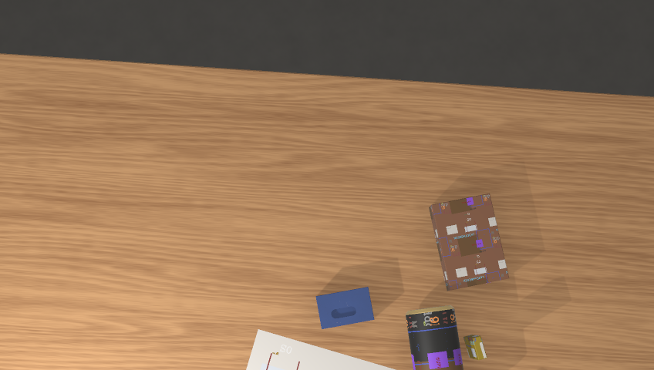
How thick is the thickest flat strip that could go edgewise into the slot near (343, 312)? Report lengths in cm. 1.2
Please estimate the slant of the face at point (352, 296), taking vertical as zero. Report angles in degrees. 90
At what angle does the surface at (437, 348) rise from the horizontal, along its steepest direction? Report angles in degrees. 2
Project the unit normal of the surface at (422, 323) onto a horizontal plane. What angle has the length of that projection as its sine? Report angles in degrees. 29
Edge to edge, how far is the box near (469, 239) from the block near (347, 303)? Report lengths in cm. 10.9
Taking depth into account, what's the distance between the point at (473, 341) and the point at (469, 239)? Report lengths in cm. 14.1
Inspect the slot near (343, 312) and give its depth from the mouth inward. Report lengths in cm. 0.7
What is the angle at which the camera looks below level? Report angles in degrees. 81
